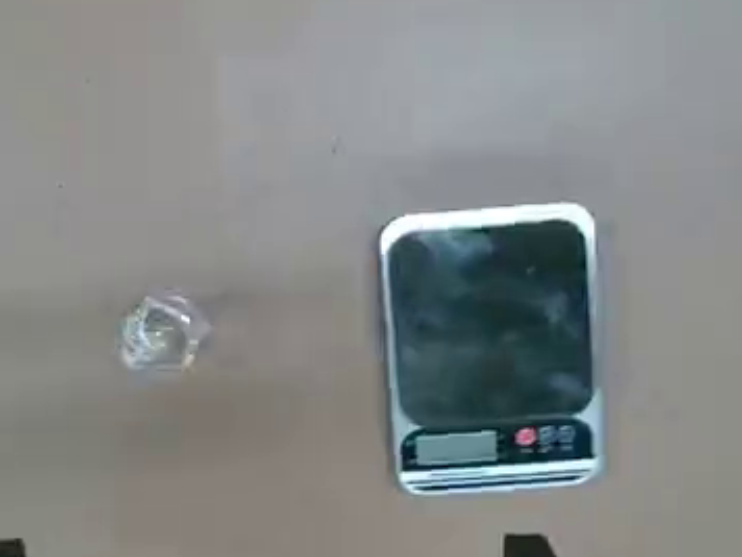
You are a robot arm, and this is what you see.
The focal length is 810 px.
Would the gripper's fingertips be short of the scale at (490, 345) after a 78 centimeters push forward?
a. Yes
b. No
b.
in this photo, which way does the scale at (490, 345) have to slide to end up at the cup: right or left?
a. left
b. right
a.
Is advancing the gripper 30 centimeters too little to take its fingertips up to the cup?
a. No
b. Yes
b.
